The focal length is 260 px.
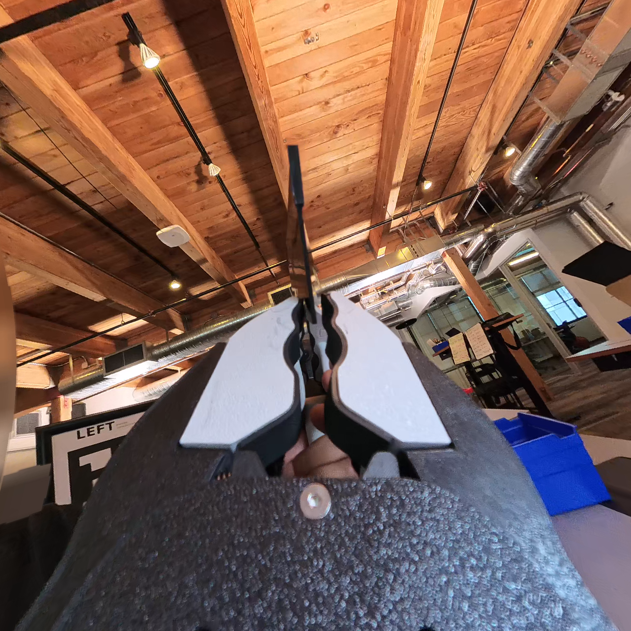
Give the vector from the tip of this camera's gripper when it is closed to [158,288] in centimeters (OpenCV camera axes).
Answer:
(-227.9, -38.6, 371.0)

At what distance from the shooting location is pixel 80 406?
4.460 m

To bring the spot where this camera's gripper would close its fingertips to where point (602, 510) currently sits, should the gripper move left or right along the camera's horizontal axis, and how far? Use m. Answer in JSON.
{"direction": "right", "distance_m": 0.396}

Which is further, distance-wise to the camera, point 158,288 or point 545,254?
point 545,254

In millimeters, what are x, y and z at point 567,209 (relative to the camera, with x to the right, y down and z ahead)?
(3962, -1660, 4159)

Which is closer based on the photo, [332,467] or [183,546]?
[183,546]

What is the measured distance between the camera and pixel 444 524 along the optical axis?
0.046 meters

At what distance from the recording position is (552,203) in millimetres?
3960

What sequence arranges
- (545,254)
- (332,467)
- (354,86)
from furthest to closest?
(545,254)
(354,86)
(332,467)

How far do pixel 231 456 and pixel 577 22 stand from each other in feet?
14.383

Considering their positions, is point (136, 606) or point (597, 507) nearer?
point (136, 606)

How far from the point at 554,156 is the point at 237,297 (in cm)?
495.2

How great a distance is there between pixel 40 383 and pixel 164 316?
2187 mm

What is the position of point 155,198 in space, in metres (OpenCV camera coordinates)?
(-1.459, -1.069, 2.421)

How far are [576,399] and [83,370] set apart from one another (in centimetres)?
687.9

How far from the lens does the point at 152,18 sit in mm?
1623

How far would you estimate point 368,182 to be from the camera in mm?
3506

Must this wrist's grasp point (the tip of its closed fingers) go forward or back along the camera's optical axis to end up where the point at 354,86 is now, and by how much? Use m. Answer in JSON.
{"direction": "forward", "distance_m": 2.250}

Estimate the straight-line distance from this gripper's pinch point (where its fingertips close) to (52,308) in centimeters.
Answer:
469.6

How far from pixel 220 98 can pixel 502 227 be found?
403.2 centimetres

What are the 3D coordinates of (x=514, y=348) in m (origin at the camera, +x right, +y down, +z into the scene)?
(2.354, 0.394, 3.127)

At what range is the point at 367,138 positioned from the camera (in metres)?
2.921

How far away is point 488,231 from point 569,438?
4447 mm

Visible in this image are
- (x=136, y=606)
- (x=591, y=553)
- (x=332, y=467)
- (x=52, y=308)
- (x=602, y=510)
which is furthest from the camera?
(x=52, y=308)

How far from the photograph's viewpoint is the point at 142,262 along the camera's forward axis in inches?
130.88

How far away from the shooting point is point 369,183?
3551mm

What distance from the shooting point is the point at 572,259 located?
4.214m
